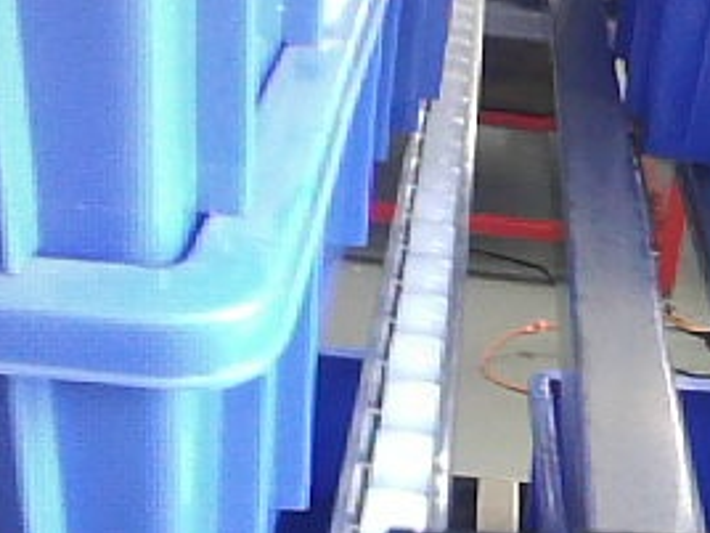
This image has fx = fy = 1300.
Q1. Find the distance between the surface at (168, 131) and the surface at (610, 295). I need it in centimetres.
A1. 35.2

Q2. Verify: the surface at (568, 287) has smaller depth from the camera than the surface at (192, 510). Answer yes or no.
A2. No.

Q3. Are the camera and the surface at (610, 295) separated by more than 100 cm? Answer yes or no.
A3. No.

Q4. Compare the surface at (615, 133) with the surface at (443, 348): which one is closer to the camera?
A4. surface at (443, 348)

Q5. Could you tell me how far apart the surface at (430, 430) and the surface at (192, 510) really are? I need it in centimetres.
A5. 23.0

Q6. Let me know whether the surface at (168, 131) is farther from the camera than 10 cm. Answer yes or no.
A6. Yes.

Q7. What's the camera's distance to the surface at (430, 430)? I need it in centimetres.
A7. 49.5

